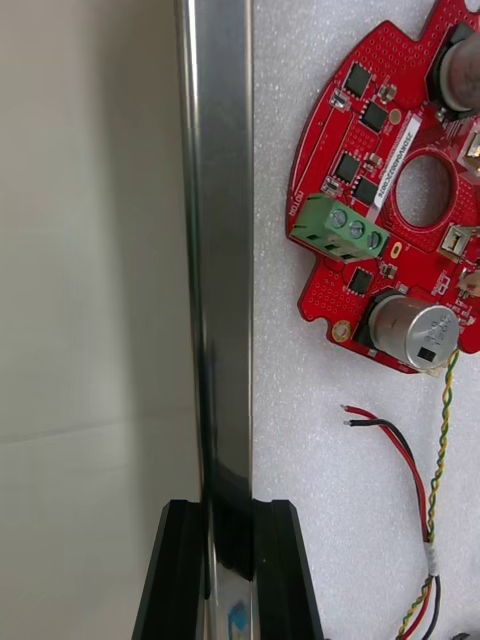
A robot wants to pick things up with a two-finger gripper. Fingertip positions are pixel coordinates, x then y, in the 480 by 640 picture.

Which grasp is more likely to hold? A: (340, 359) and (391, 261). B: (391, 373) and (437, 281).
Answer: B

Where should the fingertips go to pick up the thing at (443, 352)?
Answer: [[373, 378], [436, 270]]

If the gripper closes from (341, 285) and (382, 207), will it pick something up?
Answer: Yes

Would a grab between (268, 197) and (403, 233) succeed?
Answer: Yes

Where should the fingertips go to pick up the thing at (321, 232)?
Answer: [[310, 281], [361, 180]]

